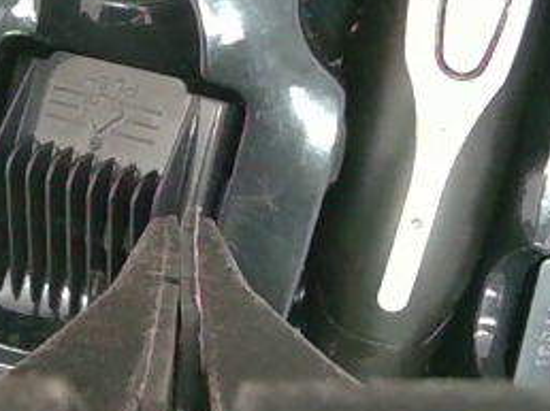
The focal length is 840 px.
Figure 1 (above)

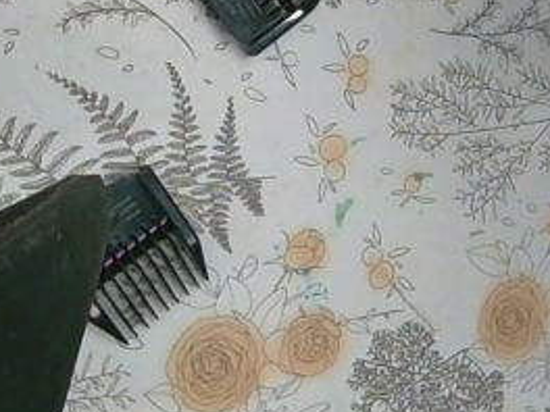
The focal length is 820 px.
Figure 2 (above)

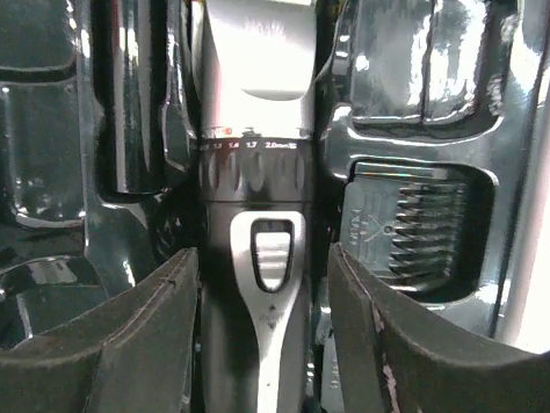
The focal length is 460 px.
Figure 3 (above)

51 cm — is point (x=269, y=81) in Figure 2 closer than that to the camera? yes
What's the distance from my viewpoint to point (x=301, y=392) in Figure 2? about 35.1 cm
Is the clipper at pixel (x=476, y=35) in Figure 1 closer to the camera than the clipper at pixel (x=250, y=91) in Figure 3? no
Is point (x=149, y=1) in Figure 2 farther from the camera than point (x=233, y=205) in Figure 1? yes
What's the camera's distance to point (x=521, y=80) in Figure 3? about 14.7 cm
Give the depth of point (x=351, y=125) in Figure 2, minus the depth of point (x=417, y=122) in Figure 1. 17.4 cm
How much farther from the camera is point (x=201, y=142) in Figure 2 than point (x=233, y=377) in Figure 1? 24.0 cm
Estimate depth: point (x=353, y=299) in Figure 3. about 10.7 cm
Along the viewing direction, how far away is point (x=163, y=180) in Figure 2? about 31.8 cm
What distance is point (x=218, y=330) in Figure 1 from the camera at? about 9.3 cm
